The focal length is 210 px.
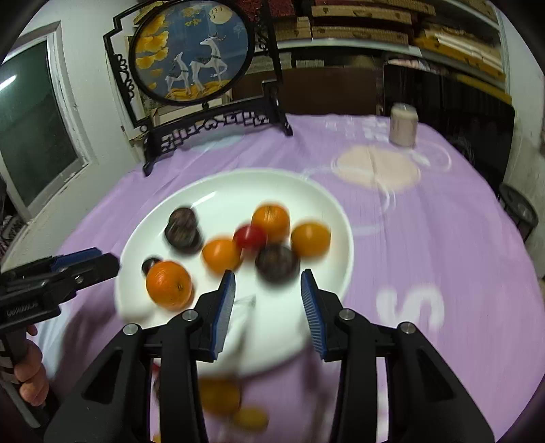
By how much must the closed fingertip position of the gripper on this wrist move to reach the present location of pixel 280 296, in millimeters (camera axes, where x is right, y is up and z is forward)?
(8, -30, 48)

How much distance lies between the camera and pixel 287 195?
263 mm

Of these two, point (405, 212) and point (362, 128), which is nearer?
point (405, 212)

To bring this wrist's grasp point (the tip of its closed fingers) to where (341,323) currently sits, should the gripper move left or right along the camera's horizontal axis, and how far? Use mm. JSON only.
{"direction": "right", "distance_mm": 27}

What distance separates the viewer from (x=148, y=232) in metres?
0.242

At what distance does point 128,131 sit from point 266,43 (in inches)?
48.67

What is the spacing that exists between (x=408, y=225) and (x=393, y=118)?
279 mm

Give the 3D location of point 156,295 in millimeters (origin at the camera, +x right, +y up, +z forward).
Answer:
(-97, -62, 153)

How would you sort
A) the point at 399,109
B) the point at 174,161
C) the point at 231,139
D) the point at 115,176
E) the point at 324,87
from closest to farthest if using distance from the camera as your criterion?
the point at 399,109
the point at 174,161
the point at 231,139
the point at 324,87
the point at 115,176

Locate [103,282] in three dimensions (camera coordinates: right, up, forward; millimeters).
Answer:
(-230, -83, 211)

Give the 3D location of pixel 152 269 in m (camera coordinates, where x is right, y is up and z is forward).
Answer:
(-0.105, -0.041, 0.162)

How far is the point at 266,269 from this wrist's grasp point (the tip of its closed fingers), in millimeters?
51

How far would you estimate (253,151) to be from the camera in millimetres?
422

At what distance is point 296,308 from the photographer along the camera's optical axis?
0.166 meters

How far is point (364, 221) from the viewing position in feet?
0.768

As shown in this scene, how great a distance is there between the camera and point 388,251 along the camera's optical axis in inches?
7.77

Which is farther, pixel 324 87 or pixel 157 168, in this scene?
pixel 324 87

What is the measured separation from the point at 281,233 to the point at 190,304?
116 millimetres

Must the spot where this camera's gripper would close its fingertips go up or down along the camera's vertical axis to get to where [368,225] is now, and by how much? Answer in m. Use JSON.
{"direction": "up", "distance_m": 0.033}

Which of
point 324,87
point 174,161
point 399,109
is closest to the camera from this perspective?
point 399,109

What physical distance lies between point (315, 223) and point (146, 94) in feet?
1.634

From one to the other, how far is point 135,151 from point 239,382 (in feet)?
5.117

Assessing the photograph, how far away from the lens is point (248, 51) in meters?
0.371

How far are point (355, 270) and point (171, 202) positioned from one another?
0.249m

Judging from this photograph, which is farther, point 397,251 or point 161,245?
point 161,245

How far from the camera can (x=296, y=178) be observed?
0.257 meters

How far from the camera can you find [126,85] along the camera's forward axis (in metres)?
0.342
